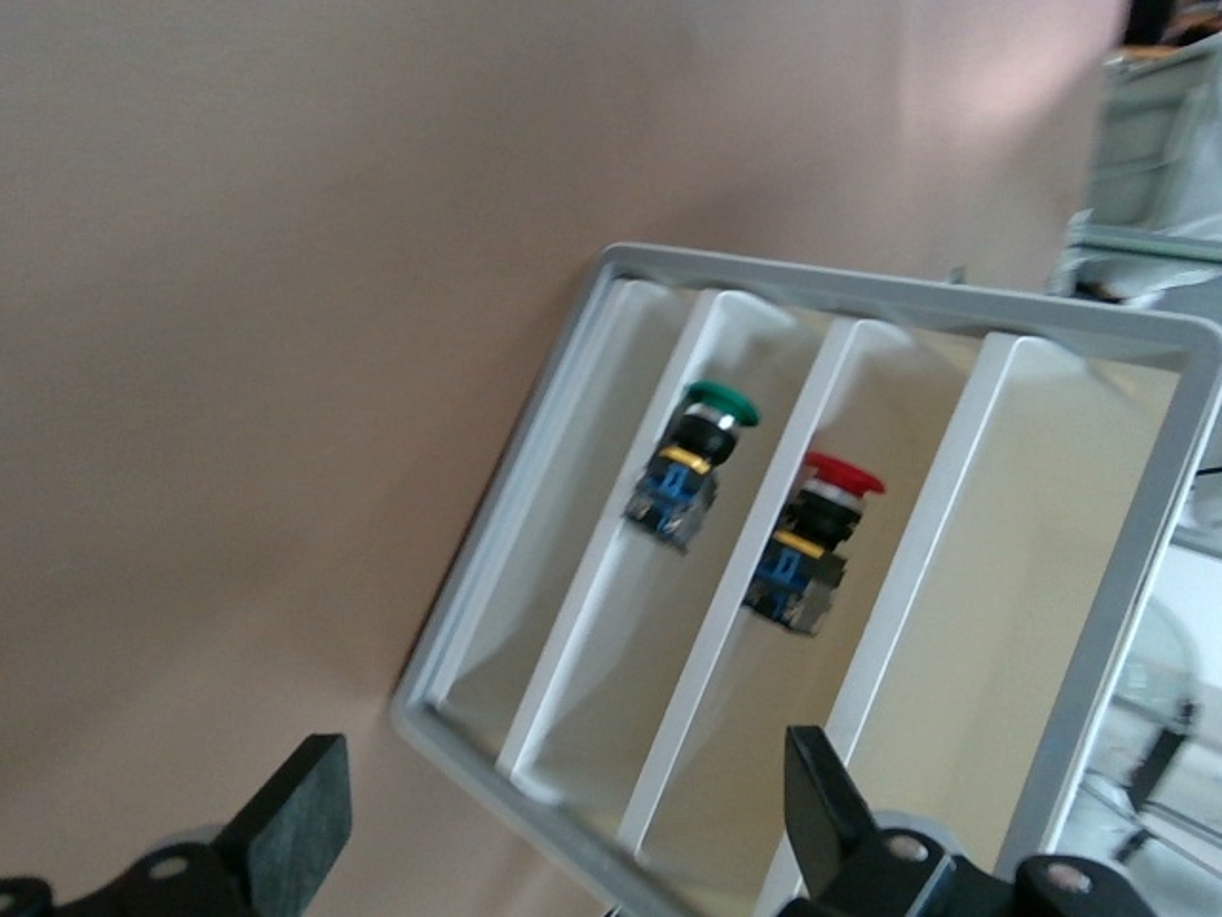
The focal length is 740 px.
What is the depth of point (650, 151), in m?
0.42
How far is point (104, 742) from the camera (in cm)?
28.6
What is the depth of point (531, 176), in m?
0.36
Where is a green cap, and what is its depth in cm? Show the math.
Pixel: (718, 396)
Edge pixels: (692, 384), (759, 417)
Size in the image = √((759 - 692)² + (417 - 384)²) = 75 px
Physical size ≈ 3.5 cm
Depth = focal length · physical size / size in the image = 740 · 3.5 / 75 = 34.5 cm
